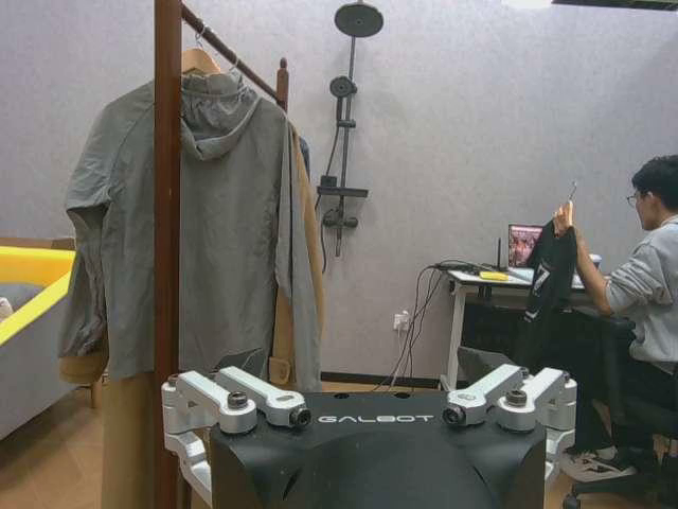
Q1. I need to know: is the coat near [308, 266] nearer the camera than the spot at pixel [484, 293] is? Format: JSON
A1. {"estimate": true}

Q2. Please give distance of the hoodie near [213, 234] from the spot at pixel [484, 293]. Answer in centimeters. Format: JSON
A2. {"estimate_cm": 143}

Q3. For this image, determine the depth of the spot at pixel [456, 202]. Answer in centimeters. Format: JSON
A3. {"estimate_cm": 233}

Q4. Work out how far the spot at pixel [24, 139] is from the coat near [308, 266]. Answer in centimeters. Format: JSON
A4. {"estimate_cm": 231}

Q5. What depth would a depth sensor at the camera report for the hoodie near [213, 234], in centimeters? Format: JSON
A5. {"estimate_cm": 90}

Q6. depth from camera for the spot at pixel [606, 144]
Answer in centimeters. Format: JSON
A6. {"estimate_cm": 228}

